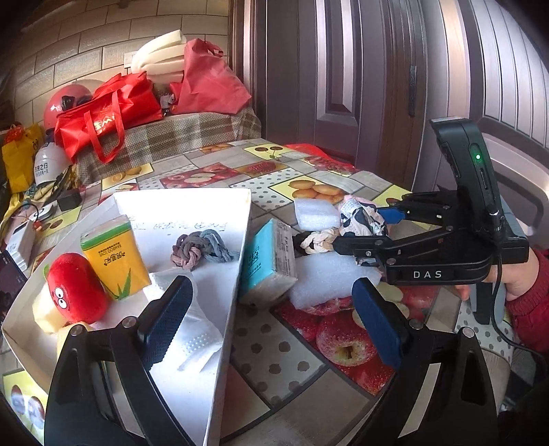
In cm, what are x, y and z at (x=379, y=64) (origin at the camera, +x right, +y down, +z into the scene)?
(35.8, -53.4, 48.2)

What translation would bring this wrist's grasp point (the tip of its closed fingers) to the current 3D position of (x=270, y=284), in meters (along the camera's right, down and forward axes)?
(-0.001, 0.010, 0.026)

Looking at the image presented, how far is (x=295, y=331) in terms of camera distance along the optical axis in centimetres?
15.9

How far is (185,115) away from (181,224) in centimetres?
58.8

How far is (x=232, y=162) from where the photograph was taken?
0.53 m

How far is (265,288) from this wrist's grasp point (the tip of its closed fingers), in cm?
3.3

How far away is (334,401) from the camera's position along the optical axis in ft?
0.35

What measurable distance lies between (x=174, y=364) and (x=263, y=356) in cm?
7.0

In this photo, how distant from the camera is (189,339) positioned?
0.370ft

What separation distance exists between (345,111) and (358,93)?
0.10 m

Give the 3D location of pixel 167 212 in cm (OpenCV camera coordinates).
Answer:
(-16.0, -1.8, 29.7)

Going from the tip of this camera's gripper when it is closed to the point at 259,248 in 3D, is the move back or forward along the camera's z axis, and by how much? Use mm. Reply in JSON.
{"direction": "forward", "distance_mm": 58}

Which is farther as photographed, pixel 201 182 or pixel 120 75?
pixel 120 75

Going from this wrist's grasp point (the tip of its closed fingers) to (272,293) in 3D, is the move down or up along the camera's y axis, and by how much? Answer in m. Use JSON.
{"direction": "down", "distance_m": 0.020}

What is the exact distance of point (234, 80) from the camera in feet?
2.16

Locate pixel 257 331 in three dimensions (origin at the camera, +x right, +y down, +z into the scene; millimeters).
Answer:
(-12, 88, 159)

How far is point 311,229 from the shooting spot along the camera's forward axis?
0.25 metres

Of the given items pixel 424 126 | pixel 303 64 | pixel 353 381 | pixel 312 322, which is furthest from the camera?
pixel 303 64

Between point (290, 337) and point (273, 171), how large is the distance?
0.37 meters

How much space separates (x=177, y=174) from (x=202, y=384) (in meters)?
0.46

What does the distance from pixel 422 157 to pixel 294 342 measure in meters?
0.65

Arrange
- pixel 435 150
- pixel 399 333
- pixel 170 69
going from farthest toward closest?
pixel 170 69 → pixel 435 150 → pixel 399 333

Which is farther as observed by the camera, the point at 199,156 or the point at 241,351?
the point at 199,156

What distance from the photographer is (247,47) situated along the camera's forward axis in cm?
69.8

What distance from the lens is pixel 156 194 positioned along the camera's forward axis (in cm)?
28.7

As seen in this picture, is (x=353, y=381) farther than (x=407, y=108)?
No

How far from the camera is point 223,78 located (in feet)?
2.08
